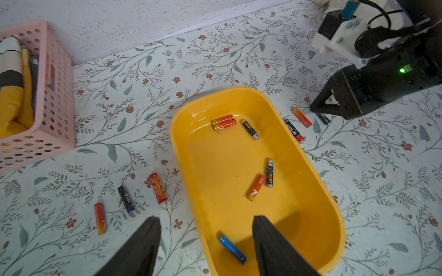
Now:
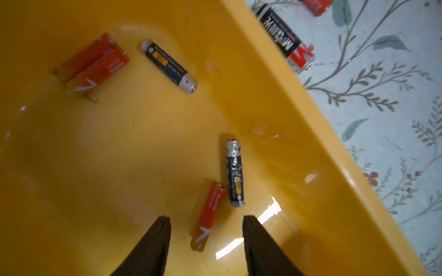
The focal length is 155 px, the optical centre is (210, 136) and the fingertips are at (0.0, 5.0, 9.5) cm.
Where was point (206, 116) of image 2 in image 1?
[261, 149]
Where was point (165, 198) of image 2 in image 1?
[239, 175]
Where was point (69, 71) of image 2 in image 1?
[217, 122]
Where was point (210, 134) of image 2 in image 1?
[261, 156]
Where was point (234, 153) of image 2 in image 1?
[270, 164]
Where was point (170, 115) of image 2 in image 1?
[247, 145]
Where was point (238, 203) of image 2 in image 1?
[270, 184]
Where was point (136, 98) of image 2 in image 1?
[235, 136]
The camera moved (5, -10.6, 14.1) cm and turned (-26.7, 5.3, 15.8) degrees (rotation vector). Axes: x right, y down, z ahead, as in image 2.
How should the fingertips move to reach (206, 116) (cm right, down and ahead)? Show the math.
In image 1: (261, 149)
Lens distortion: small
Without the rotation = (261, 149) rotated by (26.7, -5.3, -15.8) degrees = (241, 61)
Shift in y = 61 - 116 = -55 px
Pixels from centre = 61 - 136 = -75 px
Depth = (focal length × move down - pixels from centre × move ahead) / shift = (155 × (-10.6) - (-75) × 14.1) / (-55) = (-1643 - (-1057.5)) / (-55) = -585.5 / (-55) = 10.6 cm
Right of the camera = (x - centre x) × depth / focal length = (206 - 210) × 10.6 / 155 = -0.3 cm
Down from the camera = (y - centre y) × depth / focal length = (116 - 136) × 10.6 / 155 = -1.4 cm
From the fingertips = (right, down, depth) - fingertips = (-0.3, -1.4, 10.6) - (0.0, 5.0, 9.5) = (-0.3, -6.4, 1.1) cm
Would closing now pinch that exact spot? no
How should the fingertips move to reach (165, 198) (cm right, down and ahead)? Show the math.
In image 1: (239, 175)
Lens distortion: small
Without the rotation = (239, 175) rotated by (26.7, -5.3, -15.8) degrees = (224, 95)
Shift in y = 95 - 198 = -103 px
Pixels from centre = 95 - 136 = -41 px
Depth = (focal length × move down - pixels from centre × move ahead) / shift = (155 × (-10.6) - (-41) × 14.1) / (-103) = (-1643 - (-578.1)) / (-103) = -1064.9 / (-103) = 10.3 cm
Right of the camera ≈ -3.0 cm
Down from the camera ≈ 3.9 cm
From the fingertips = (right, down, depth) - fingertips = (-3.0, 3.9, 10.3) - (0.0, 5.0, 9.5) = (-3.0, -1.1, 0.8) cm
Would closing now pinch that exact spot? maybe
